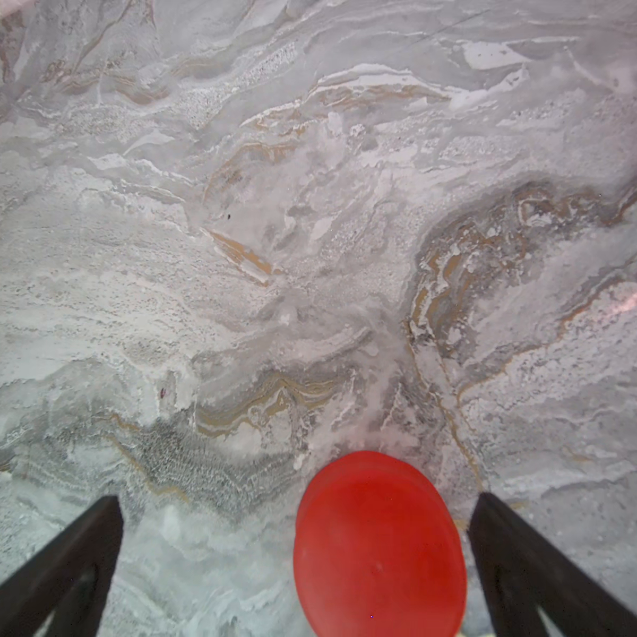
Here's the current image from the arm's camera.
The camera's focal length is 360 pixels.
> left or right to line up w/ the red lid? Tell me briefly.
Looks like right.
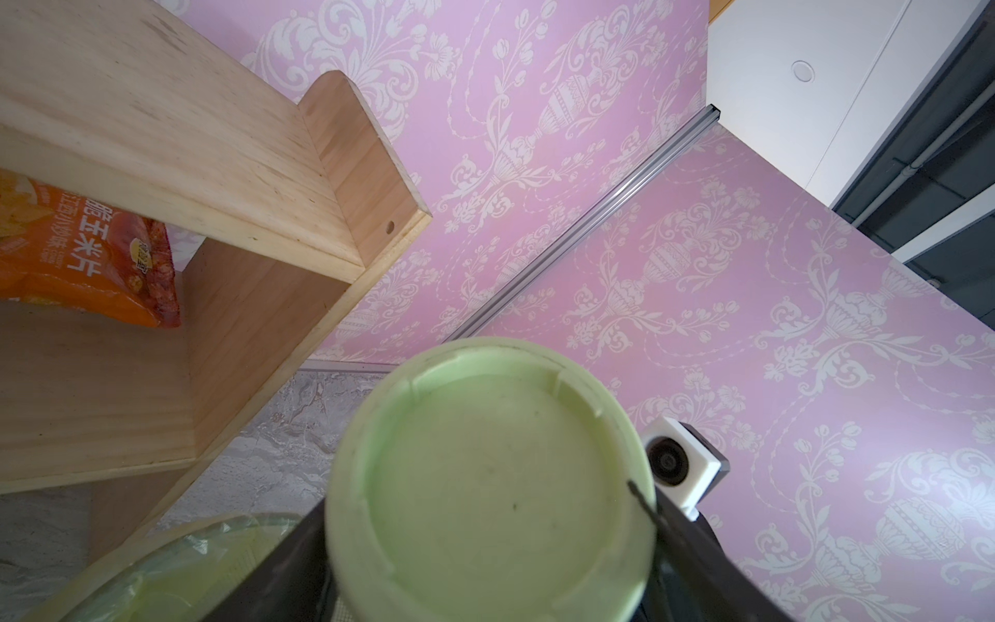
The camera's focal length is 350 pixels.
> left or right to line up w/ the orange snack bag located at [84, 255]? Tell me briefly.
Looks like left.
